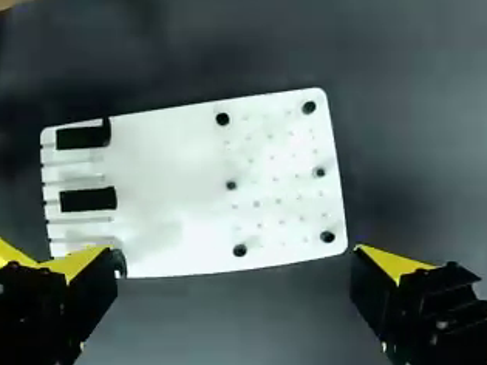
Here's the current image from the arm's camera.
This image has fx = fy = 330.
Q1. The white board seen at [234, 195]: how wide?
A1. around 157 mm

